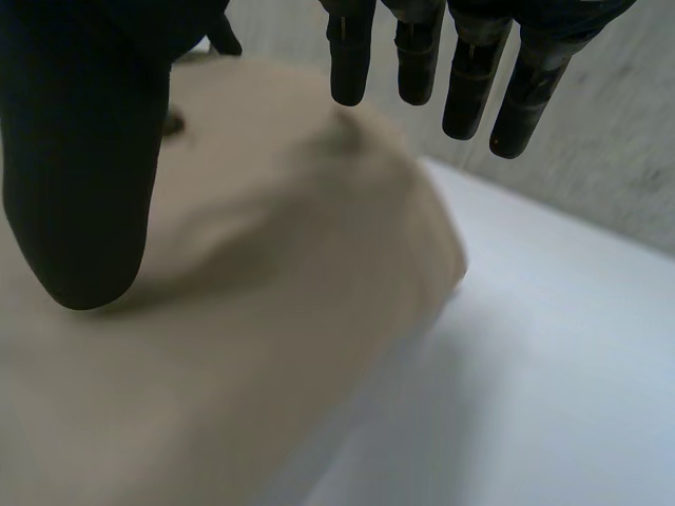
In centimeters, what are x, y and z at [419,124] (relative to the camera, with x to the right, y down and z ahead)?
(12.4, -18.1, 60.3)

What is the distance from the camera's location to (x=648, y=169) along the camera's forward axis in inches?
17.70

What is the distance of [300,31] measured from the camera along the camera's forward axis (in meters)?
0.693

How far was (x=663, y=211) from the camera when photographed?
1.477 ft

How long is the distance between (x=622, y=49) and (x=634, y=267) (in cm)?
23.2

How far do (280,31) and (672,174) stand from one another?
612mm

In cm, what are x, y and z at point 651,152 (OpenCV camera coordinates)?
(34.3, -10.5, 44.5)

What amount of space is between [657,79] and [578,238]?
0.587ft

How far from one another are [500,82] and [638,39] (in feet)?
0.465

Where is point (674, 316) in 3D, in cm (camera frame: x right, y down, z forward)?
(31.5, 6.2, 38.1)

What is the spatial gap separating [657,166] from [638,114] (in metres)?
0.059

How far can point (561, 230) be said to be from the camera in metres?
0.478

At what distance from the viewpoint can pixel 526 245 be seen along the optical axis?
1.467 feet

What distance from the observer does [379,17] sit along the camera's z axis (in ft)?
1.961

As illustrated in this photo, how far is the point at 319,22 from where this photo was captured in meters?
0.666

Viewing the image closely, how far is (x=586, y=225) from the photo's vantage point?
49.5 centimetres

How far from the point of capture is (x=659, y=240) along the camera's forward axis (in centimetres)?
45.9

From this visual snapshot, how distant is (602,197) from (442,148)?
211mm
